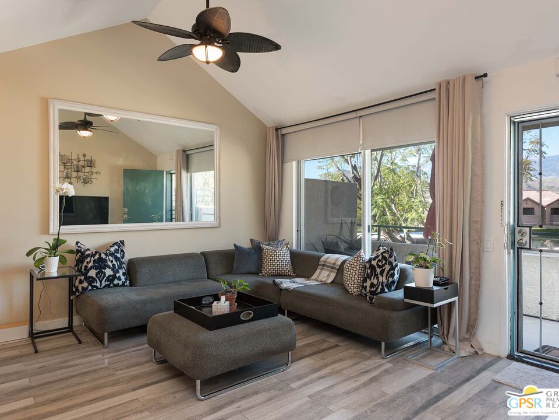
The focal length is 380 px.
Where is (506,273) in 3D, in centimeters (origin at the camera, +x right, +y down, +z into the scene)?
(195, 54, 328)

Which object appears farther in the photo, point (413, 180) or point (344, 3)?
point (413, 180)

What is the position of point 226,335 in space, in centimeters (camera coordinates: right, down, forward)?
(-37, 87, 269)

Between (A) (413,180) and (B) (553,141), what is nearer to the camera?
(B) (553,141)

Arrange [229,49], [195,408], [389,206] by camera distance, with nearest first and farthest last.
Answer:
[195,408] → [229,49] → [389,206]

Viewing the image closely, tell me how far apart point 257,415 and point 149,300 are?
1801 mm

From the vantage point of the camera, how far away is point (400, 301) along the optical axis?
10.8 feet

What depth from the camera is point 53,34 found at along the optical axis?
3.82 meters

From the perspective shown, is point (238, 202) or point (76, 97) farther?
point (238, 202)

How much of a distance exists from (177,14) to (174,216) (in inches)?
92.7

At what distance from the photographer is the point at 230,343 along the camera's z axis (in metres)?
2.68

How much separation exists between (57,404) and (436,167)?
3.59 meters

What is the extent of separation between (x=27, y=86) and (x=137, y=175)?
1.37 metres

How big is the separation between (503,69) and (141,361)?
12.9 ft

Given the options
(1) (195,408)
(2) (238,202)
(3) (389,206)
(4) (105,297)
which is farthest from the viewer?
(2) (238,202)

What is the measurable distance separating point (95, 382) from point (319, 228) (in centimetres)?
329

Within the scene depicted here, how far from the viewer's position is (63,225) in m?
4.08

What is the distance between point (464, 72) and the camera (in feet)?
11.3

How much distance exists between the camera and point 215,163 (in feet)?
17.2

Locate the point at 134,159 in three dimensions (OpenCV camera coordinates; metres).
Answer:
(-1.72, -0.60, 4.55)

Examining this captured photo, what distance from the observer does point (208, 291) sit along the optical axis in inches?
164

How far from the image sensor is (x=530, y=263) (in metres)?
3.33

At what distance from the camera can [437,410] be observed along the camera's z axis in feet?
8.02
